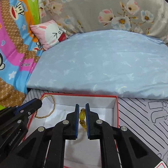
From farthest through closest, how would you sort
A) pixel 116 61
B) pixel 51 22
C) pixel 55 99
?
pixel 51 22 → pixel 116 61 → pixel 55 99

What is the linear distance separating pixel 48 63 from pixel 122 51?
0.444 meters

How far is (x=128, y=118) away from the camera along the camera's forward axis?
18.9cm

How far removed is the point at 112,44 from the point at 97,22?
0.432m

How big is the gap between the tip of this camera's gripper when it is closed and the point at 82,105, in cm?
11.8

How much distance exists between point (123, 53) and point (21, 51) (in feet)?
2.342

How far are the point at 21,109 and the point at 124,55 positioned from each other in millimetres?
454

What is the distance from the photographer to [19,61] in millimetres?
407

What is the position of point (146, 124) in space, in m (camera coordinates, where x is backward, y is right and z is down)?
(-0.158, 0.183, 0.115)

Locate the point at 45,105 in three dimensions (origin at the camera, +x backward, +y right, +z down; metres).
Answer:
(-0.246, -0.133, 0.071)

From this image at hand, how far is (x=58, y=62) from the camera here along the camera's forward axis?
1.393 ft

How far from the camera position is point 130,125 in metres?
0.173

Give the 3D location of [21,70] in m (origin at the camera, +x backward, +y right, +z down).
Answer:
(-0.405, -0.413, -0.096)

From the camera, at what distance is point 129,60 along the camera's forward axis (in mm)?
328

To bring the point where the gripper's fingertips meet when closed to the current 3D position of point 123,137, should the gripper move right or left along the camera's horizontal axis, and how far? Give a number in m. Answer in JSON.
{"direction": "right", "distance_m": 0.036}

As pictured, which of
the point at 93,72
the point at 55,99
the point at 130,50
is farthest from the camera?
the point at 130,50

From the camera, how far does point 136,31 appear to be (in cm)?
61.4

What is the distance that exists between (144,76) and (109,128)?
285mm

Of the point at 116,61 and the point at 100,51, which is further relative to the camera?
the point at 100,51

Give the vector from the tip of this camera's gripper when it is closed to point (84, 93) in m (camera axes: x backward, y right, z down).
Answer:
(-0.132, 0.004, -0.011)

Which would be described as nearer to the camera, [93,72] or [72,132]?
[72,132]

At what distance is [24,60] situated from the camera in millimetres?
460

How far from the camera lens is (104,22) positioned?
2.178 ft

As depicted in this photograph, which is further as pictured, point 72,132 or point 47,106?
point 47,106

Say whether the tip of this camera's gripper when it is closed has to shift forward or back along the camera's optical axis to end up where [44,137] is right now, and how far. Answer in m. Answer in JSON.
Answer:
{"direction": "back", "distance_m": 0.074}

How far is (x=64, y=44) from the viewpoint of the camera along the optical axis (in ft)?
2.170

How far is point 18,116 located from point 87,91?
20.6cm
